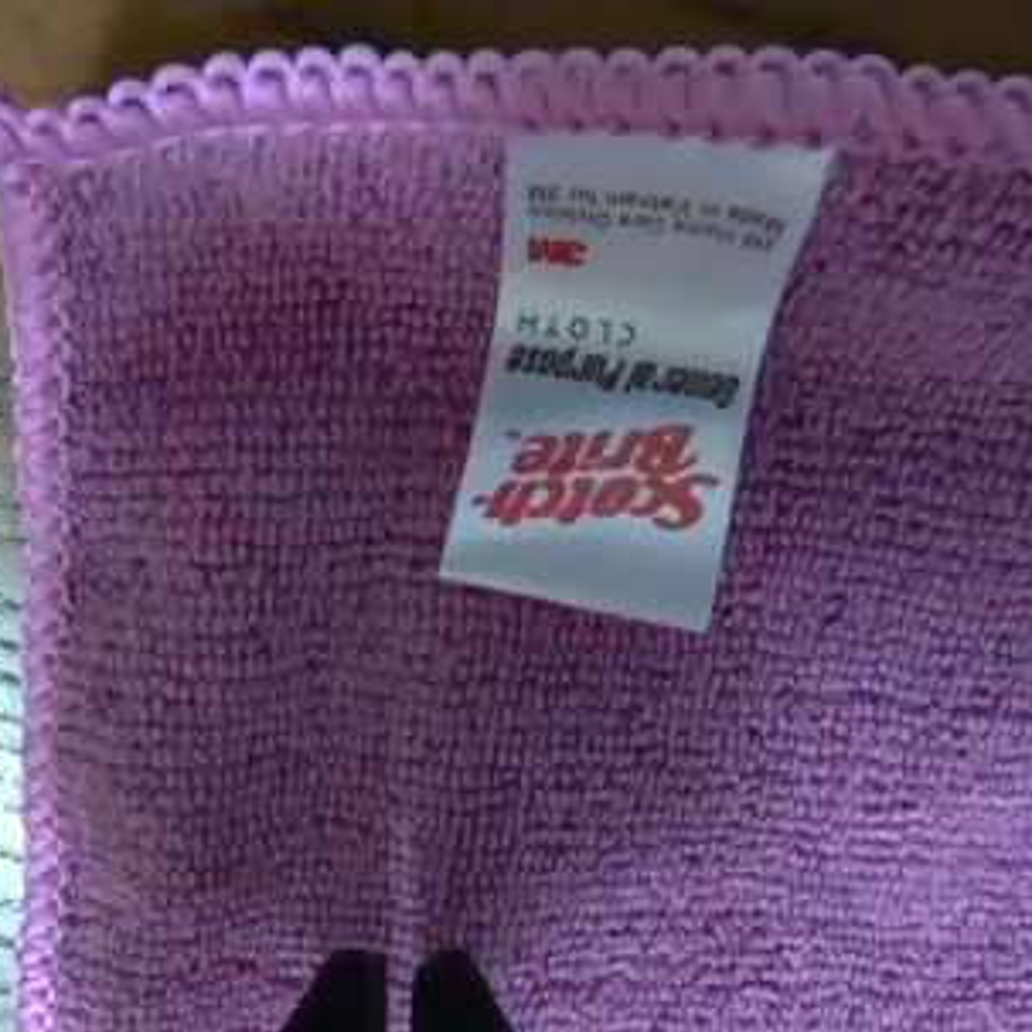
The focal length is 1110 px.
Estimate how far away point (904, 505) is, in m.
0.092
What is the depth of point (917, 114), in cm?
8.5
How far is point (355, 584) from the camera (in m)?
0.092
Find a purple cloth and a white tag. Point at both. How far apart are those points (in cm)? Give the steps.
Purple cloth: at (948, 873), depth ≈ 10.3 cm
White tag: at (652, 219), depth ≈ 8.5 cm
Gap in the image plane ≈ 6.3 cm
Depth gap = 10.3 - 8.5 = 1.8 cm
Distance = √(gap in the image plane² + depth gap²) = √(6.3² + 1.8²) = 6.6 cm
